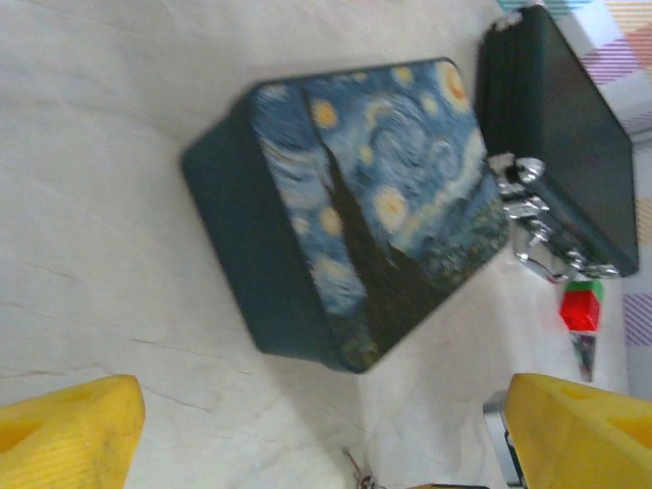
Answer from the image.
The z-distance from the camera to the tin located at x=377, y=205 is 18.8 cm.
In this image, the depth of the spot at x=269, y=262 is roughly 17.6 cm.
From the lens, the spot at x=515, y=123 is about 36.0 cm away.
